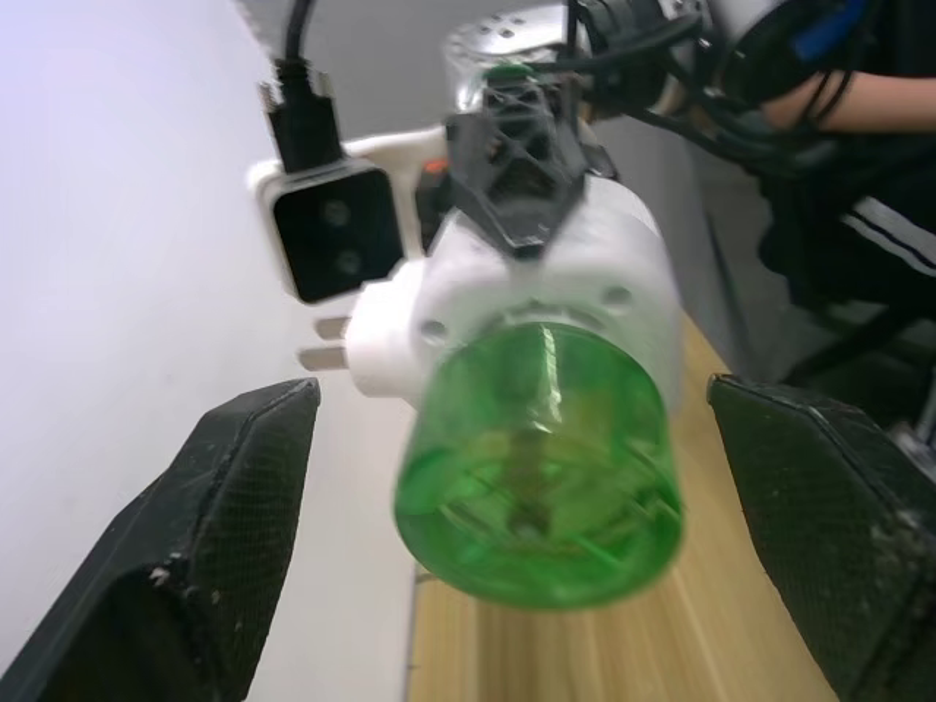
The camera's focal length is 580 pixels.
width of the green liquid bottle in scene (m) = 0.043
